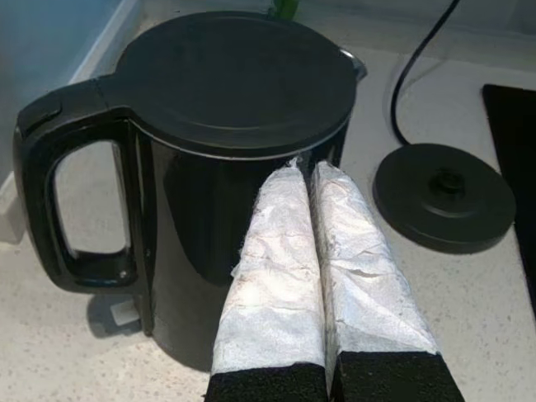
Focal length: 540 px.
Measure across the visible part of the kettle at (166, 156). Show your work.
True size ~ 20.3 cm
Opposite edges: (81, 292), (256, 14)
Apparent size = sqrt((256 - 81)**2 + (292 - 14)**2) = 328 px
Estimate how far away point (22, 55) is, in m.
0.471
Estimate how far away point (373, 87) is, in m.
0.664
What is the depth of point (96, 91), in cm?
26.0
